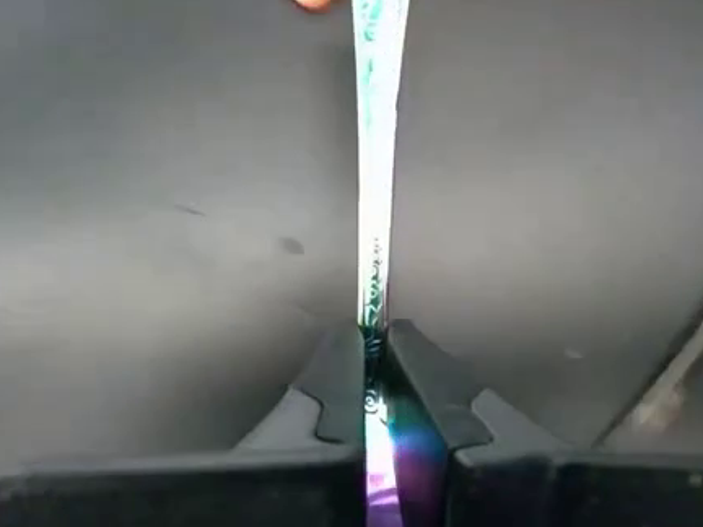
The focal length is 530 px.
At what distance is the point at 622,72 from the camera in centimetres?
15.9

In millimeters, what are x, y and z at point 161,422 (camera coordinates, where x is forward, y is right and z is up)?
(149, -55, -46)

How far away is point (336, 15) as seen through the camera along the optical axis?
160 millimetres

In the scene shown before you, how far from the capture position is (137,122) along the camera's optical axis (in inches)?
6.18

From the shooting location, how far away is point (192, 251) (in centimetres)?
15.4

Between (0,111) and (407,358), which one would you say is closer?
(407,358)

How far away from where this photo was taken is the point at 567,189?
6.13 inches

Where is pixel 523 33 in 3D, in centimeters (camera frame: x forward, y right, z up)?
(16.0, 5.1, 6.9)

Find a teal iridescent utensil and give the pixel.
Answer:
(376, 147)

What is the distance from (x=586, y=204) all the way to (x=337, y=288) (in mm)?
76

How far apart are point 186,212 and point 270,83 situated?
46 mm

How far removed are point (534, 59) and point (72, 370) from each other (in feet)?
0.541

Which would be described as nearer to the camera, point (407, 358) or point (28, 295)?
point (407, 358)

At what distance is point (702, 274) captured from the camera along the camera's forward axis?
15.4 centimetres

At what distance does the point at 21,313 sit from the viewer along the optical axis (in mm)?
152

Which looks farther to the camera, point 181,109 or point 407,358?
point 181,109

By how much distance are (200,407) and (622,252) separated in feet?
0.422

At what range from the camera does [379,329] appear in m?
0.097
